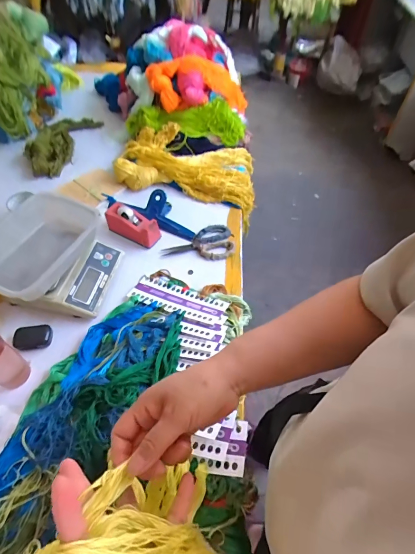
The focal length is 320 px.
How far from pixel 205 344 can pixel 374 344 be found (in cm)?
42.5

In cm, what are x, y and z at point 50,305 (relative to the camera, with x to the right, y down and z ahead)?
(-36.5, 6.7, 74.9)

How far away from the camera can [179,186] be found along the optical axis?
103.7 cm

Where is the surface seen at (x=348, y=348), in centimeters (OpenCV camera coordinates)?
(14.6, 7.4, 33.3)

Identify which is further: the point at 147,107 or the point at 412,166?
the point at 412,166

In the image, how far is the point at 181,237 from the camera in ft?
3.051

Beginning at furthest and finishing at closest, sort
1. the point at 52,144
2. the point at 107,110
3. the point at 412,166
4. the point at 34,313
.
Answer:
the point at 412,166, the point at 107,110, the point at 52,144, the point at 34,313

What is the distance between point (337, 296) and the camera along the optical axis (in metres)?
0.341

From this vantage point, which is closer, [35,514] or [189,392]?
[189,392]

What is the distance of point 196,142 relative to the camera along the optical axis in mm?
1194

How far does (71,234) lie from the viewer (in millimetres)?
818

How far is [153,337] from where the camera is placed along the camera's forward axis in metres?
0.679

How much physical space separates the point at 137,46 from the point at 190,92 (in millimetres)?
316

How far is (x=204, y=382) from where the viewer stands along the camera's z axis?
0.309 meters

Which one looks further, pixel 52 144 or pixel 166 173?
pixel 52 144

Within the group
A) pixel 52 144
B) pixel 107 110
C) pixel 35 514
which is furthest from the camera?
pixel 107 110

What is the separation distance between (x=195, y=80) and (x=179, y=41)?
0.167 meters

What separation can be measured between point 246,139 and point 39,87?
80.0cm

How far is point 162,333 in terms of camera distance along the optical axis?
0.691 m

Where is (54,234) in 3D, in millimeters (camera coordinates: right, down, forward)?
(-416, -116, 879)

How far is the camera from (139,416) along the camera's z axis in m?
0.312

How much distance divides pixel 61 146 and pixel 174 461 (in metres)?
1.194

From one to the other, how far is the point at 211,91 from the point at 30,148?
0.657 m
